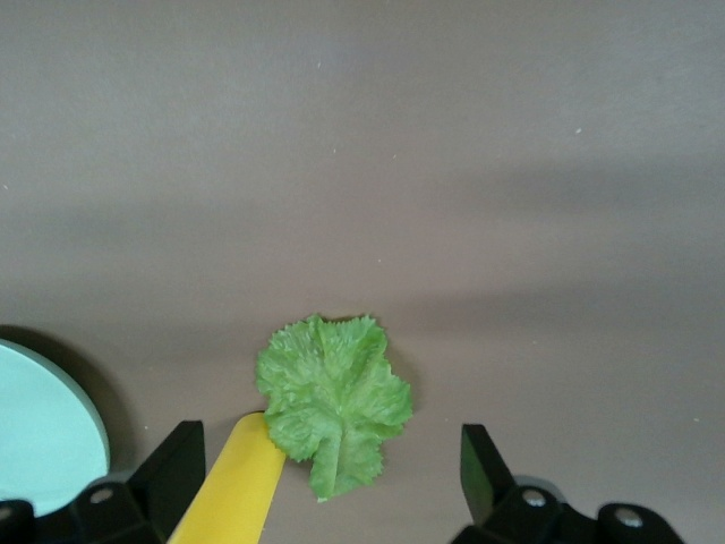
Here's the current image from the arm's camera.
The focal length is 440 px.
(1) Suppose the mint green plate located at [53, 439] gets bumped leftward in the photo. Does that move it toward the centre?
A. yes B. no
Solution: B
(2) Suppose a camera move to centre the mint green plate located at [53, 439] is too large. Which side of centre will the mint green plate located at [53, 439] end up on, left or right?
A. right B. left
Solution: A
